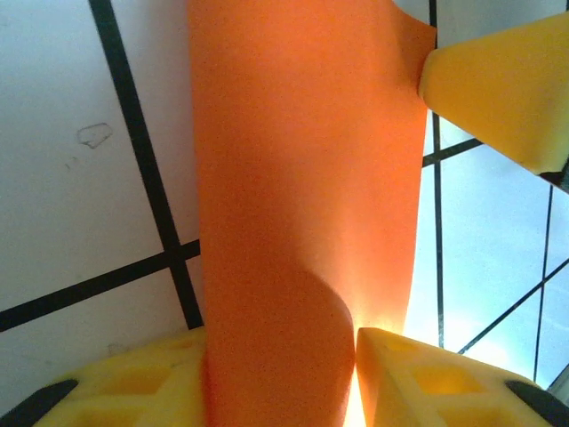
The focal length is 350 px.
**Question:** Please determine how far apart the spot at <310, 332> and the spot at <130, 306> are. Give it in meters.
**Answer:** 0.044 meters.

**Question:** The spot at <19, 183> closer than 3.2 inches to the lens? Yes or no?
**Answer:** Yes.

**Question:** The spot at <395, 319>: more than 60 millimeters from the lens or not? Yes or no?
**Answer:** Yes.

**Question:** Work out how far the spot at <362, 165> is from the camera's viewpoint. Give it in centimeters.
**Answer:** 10.1 centimeters.

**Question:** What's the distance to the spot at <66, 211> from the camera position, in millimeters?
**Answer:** 69 millimeters.

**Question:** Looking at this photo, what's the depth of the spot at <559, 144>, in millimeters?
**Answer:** 72 millimeters.

